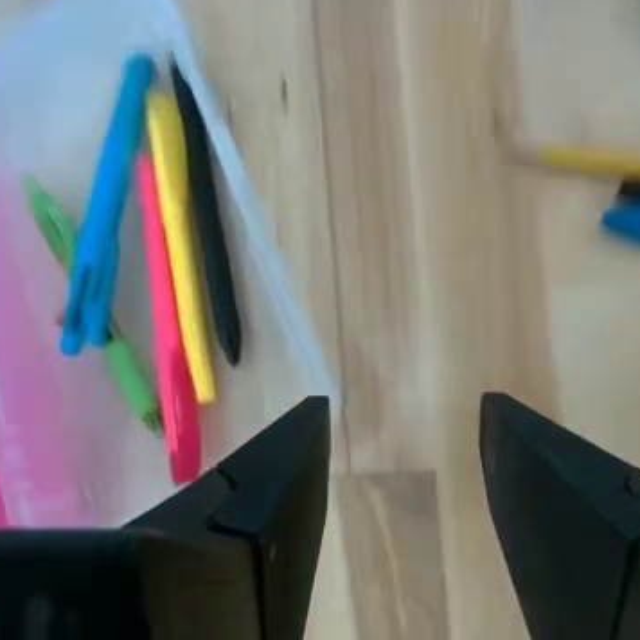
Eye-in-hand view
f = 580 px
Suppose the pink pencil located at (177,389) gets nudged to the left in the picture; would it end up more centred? no
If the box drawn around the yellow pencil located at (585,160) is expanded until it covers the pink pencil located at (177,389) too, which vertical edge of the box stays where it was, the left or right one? right
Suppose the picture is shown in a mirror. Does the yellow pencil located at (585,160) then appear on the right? no
